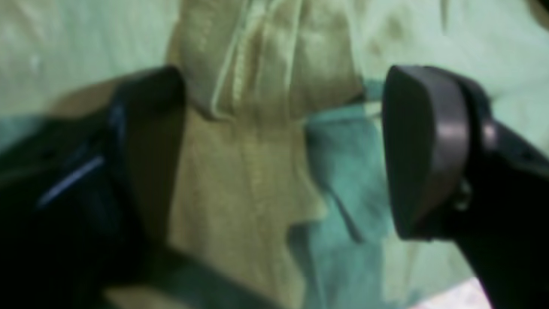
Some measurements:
how much further back is the spot at <4, 53> compared to the spot at <72, 160> -> Close to 1.1in.
Please compute the straight-line distance between the spot at <150, 6> and the spot at <298, 35>. -> About 1.7in apart.
How far does the camera sit from the spot at <28, 28>? -> Maybe 4.2in.
